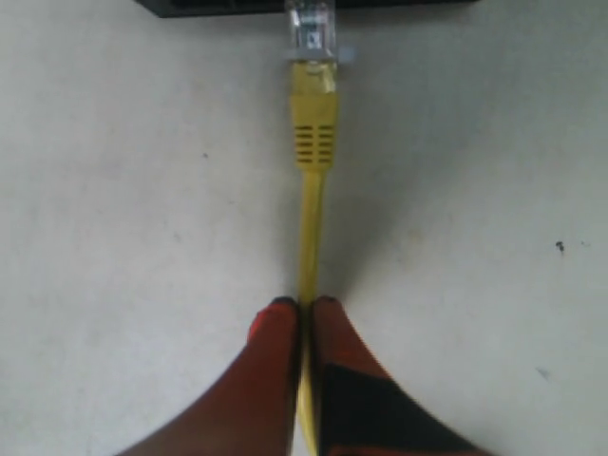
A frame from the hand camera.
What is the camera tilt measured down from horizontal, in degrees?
77°
